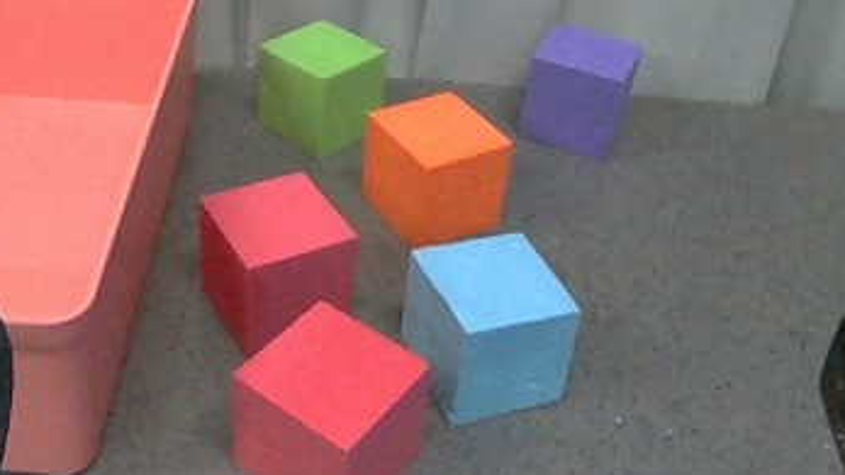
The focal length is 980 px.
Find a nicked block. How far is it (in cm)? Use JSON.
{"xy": [329, 405], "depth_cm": 38.0}
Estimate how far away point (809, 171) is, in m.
0.657
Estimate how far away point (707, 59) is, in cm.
71.1
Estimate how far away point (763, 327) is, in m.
0.518
